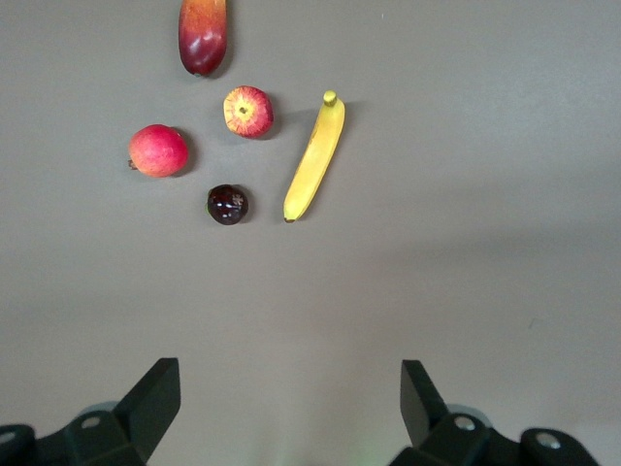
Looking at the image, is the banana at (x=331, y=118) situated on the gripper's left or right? right
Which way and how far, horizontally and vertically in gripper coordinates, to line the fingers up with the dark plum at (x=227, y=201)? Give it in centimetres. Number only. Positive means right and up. [-11.5, 8.0]
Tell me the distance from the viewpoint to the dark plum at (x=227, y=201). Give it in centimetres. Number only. 54.7
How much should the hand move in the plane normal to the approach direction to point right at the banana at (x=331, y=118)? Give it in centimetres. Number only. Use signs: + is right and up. [3.4, 19.2]
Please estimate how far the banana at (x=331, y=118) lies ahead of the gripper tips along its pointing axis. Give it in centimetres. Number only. 36.5
